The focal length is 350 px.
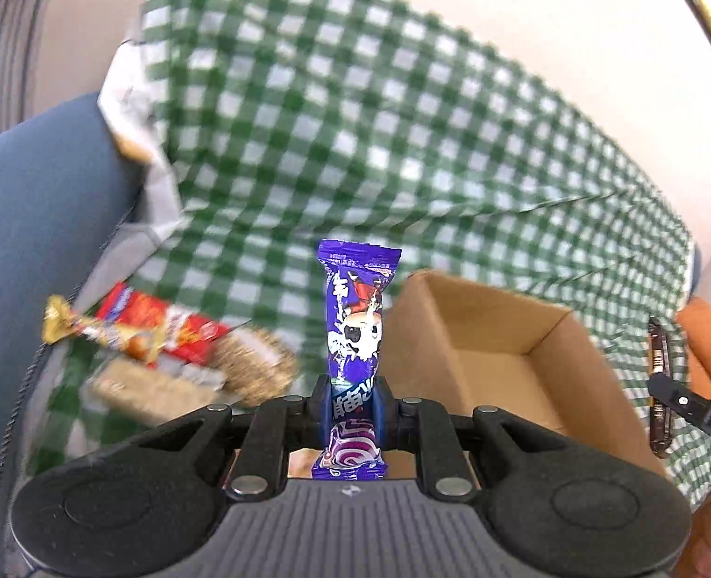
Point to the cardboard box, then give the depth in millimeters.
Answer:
[502,357], 465 millimeters

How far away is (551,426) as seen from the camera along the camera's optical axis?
1.271ft

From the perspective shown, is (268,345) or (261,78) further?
(261,78)

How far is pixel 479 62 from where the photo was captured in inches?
18.99

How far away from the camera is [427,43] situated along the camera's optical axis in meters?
0.453

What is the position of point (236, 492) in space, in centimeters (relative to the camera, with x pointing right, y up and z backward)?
(-2.3, -3.9, -5.5)

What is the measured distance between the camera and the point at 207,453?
0.069m

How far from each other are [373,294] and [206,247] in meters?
0.347

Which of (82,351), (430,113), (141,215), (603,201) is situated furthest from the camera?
(603,201)

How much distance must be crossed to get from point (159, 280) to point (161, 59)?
290 mm

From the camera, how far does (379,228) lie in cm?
56.0

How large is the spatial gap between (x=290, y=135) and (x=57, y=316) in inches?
14.69

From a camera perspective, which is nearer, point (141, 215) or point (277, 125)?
point (141, 215)

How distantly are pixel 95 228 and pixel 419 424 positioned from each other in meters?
0.369

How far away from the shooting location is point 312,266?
1.627 ft

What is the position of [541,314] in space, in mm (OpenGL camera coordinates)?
(257, -33, -429)

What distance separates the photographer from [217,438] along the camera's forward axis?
0.076 metres

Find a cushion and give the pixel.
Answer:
[45, 212]

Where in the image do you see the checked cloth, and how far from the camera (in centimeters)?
[362,152], 48.8 centimeters

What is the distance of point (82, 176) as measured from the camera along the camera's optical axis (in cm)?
24.7
